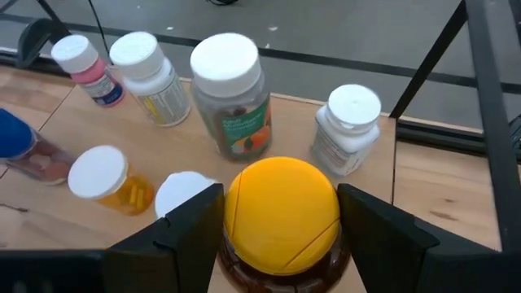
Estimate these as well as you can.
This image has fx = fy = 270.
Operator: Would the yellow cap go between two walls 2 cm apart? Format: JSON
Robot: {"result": false}
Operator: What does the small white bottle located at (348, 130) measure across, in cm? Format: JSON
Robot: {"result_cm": 5.2}
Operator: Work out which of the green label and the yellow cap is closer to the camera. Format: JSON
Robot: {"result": "yellow cap"}
